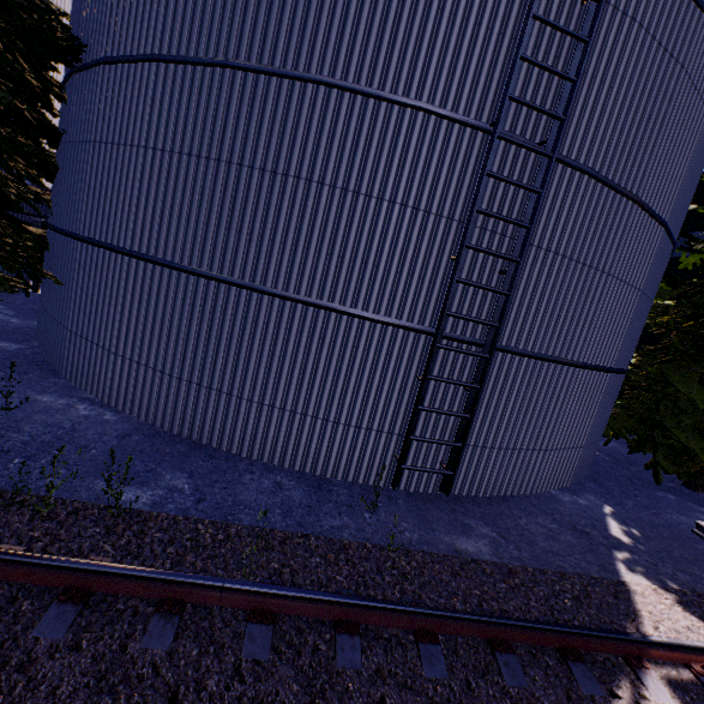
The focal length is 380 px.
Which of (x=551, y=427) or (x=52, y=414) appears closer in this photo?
(x=52, y=414)

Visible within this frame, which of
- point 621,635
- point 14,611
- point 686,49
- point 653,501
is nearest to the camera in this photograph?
point 14,611

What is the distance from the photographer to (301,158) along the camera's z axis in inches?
223

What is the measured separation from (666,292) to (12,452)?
14131mm

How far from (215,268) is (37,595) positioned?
4478mm

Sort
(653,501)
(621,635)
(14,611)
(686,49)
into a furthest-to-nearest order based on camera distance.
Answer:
1. (653,501)
2. (686,49)
3. (621,635)
4. (14,611)

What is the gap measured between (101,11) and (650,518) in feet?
47.5

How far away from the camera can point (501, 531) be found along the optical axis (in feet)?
20.1

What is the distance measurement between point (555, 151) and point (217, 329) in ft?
18.9

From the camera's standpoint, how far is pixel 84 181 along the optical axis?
7.27 m

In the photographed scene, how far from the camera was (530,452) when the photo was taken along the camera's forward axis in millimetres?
7418

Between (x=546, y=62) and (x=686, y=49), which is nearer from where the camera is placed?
(x=546, y=62)

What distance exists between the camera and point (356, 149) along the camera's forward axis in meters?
5.61

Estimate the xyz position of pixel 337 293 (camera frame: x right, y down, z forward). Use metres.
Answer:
(-0.22, -0.91, 5.97)

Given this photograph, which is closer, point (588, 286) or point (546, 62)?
point (546, 62)

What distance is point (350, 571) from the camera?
4318mm

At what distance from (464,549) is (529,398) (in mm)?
3000

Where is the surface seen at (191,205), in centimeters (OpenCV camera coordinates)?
(-256, -233, 616)

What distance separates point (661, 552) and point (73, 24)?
15.3 metres

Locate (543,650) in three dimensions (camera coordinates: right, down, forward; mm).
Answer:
(1941, 3016, 3852)

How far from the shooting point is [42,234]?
930cm

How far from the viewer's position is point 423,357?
6239 millimetres

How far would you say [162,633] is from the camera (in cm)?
313
